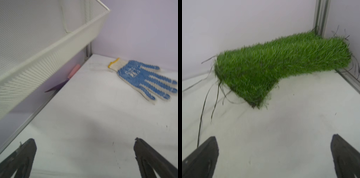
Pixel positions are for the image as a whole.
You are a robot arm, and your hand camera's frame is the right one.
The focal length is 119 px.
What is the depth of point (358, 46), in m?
0.303
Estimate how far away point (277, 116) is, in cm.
24.8
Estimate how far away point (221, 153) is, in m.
0.212
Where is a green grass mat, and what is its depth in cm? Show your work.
Pixel: (281, 62)
Opposite edges: (224, 83), (350, 52)
Span in the image = sqrt((350 - 224)**2 + (83 - 52)**2) = 130 px
Physical span ~ 30.6 cm
Distance from the camera = focal length * physical span / span in the image = 119 * 30.6 / 130 = 28.0 cm
